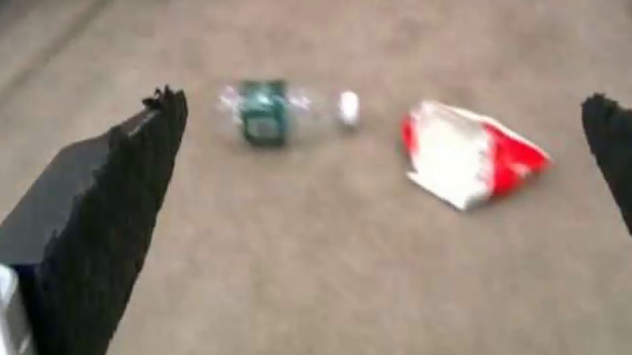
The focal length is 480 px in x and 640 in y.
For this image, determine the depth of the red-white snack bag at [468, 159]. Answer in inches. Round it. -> 21
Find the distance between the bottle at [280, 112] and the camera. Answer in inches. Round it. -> 24
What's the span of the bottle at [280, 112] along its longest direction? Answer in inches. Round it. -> 7
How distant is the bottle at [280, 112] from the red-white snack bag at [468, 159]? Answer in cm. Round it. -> 23
